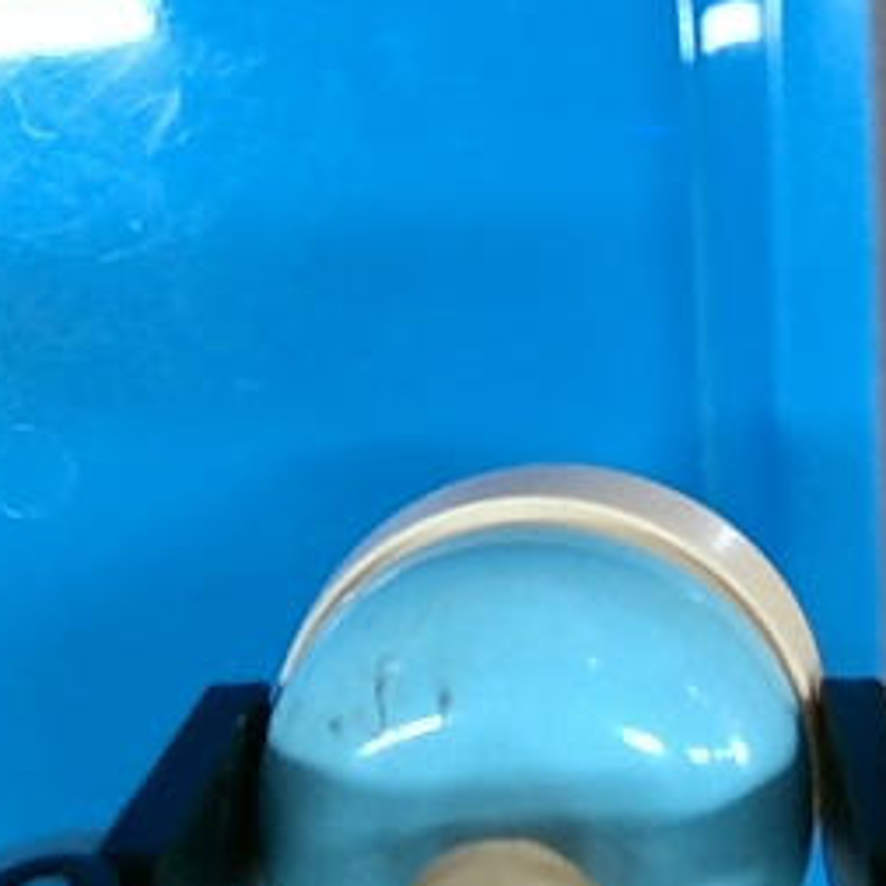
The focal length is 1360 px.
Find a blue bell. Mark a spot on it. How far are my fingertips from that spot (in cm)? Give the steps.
Where the fingertips would meet: pixel (542, 736), depth: about 16.4 cm
Blue bell: pixel (541, 747), depth: about 12.4 cm
Forward = object depth - fingertip depth = 12.4 - 16.4 = -4.0 cm
Right of the fingertips: about 0.2 cm
Down from the fingertips: about -1.3 cm
Straight-line distance = sqrt(forward^2 + right^2 + down^2) = sqrt((-4.0)^2 + 0.2^2 + (-1.3)^2) = 4.2 cm
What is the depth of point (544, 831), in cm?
12.2
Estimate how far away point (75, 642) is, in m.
0.23
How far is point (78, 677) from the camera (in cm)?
22.8
